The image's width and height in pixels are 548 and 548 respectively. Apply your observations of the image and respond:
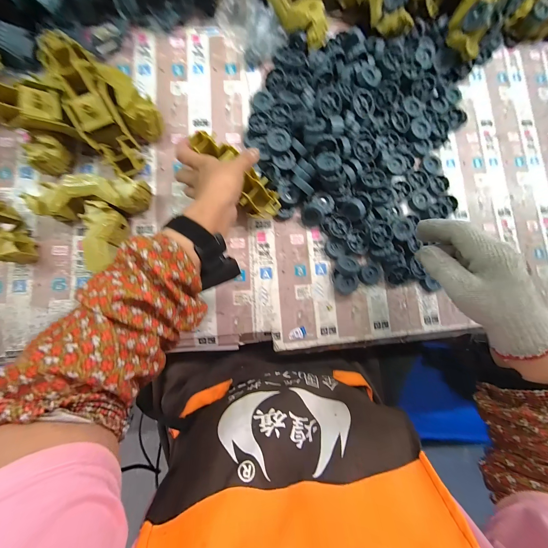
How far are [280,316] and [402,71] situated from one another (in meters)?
0.497

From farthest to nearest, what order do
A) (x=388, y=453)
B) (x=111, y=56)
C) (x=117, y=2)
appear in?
(x=111, y=56), (x=117, y=2), (x=388, y=453)

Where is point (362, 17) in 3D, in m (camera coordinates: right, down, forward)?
(0.166, -0.479, 0.434)

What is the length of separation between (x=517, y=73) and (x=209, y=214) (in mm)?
729

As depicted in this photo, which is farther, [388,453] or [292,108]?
[292,108]

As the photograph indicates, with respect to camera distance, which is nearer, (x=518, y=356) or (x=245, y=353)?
(x=518, y=356)

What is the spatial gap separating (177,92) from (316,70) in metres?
0.247

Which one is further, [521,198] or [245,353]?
[521,198]

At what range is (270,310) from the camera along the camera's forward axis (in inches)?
15.25

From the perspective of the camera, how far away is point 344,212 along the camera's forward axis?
0.396m

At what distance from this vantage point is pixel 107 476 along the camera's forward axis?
0.169m

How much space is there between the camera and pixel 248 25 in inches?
16.08

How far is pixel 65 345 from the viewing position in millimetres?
181

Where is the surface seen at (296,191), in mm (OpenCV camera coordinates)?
(38, -138, 389)

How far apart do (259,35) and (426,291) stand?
53.4 cm

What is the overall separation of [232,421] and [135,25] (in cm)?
67.4

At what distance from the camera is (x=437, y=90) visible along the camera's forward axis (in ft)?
1.466

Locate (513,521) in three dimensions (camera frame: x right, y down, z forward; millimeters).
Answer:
(231, 239, 224)

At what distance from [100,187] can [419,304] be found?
547mm

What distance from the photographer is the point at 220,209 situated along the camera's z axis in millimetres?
274

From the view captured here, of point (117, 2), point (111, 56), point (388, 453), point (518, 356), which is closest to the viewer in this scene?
point (388, 453)

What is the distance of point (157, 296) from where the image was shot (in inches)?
8.33

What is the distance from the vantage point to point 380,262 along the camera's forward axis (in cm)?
41.3
